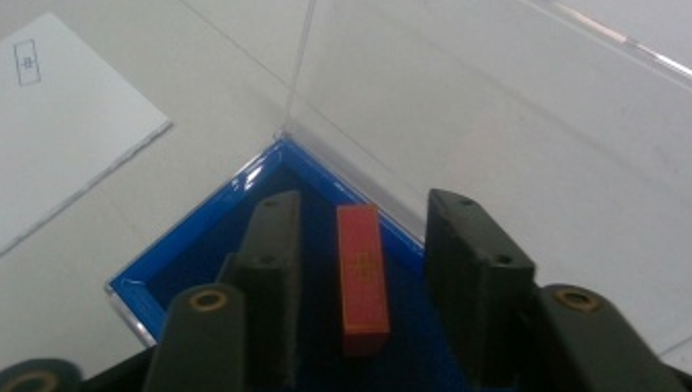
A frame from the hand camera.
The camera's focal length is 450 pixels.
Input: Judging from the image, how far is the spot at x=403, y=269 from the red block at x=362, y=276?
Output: 5.4cm
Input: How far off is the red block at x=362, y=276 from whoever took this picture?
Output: 9.8cm
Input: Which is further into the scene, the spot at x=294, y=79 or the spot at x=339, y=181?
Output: the spot at x=294, y=79
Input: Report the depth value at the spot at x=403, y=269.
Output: 14.9cm
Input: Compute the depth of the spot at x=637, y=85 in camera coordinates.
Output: 20.9cm
